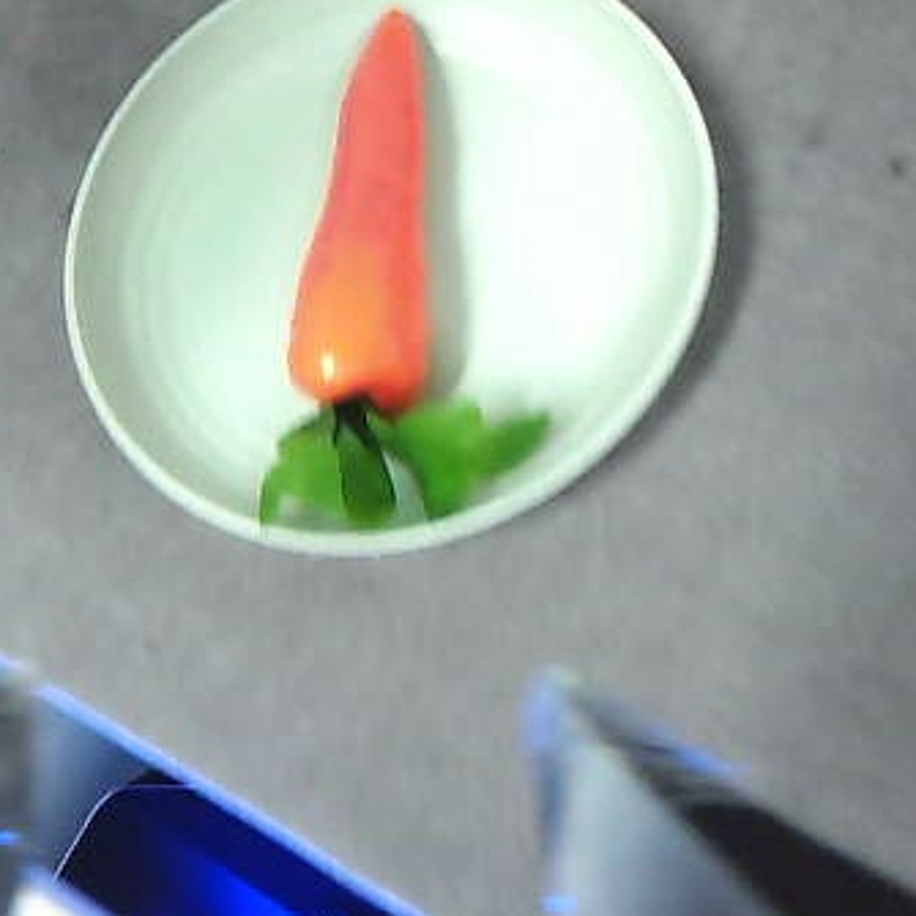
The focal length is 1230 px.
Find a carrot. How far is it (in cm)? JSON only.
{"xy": [359, 334], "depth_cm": 34.8}
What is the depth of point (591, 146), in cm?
37.9
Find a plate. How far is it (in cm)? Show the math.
Pixel: (572, 159)
Endpoints: (66, 247), (712, 247)
Size in the image = 712 − 66 = 646 px
Real size ≈ 19.9 cm
Distance from the camera = focal length × real size ÷ size in the image = 1230 × 19.9 ÷ 646 = 37.9 cm
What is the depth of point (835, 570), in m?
0.332
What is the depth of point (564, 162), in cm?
38.2
